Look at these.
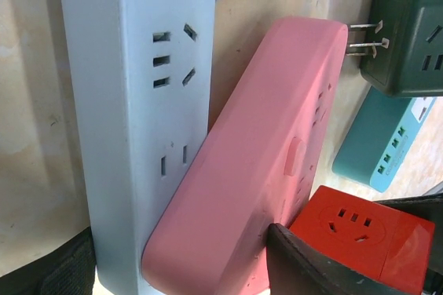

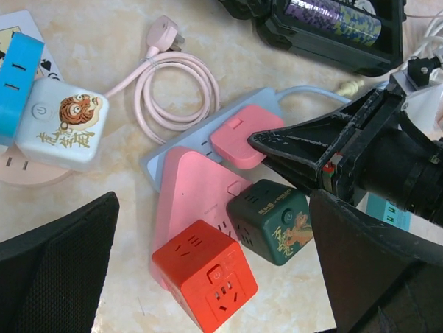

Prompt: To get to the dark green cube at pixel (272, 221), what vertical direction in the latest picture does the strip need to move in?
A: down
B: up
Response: A

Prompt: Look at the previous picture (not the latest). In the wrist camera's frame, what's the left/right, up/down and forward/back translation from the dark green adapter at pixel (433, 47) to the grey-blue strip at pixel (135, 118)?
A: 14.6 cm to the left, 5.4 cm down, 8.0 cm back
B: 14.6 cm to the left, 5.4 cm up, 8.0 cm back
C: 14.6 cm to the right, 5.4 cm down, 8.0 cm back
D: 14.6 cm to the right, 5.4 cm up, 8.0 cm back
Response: A

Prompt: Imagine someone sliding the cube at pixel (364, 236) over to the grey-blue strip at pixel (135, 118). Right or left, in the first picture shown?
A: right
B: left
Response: B

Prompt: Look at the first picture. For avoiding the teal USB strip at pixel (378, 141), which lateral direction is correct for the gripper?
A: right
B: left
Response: B

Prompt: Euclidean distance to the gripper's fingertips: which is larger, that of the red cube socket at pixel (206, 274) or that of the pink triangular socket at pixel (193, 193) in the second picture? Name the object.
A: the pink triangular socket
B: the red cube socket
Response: A

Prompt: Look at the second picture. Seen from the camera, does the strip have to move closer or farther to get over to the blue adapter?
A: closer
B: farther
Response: A

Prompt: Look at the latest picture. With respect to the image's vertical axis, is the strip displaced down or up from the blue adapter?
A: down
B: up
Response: A

